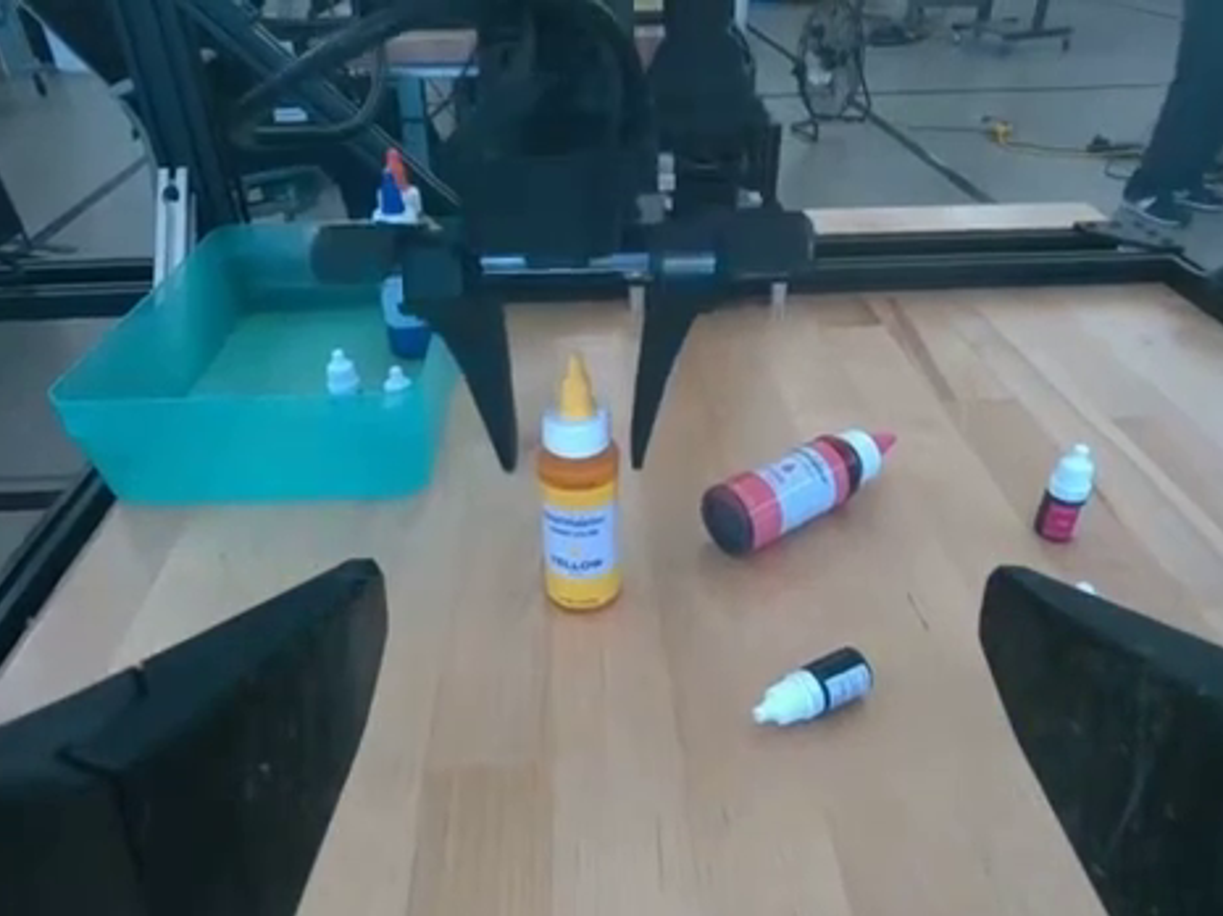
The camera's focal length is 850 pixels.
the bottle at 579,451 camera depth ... 0.33 meters
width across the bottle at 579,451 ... 0.03 meters
